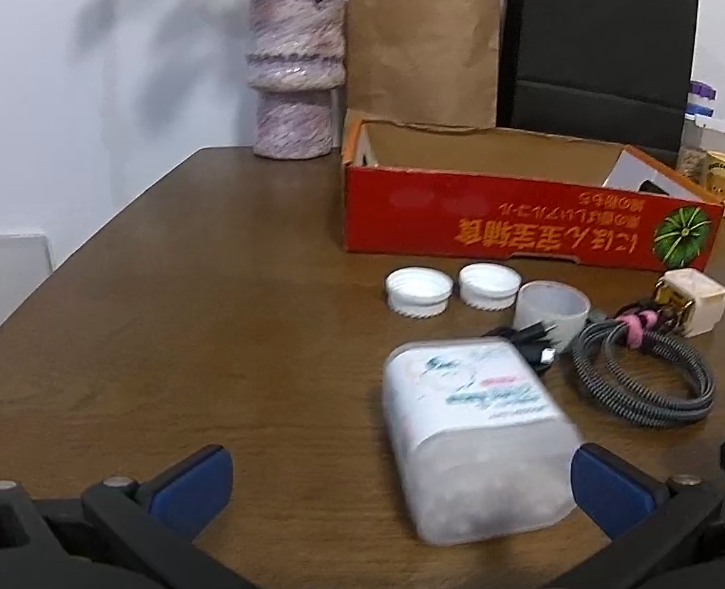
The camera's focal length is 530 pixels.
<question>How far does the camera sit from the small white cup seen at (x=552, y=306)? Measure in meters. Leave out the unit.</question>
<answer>0.32</answer>
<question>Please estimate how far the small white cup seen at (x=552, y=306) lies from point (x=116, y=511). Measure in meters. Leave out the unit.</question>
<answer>0.29</answer>
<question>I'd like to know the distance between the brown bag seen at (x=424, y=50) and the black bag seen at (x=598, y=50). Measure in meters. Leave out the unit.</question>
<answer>0.23</answer>
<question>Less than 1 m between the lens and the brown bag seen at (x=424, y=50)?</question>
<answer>yep</answer>
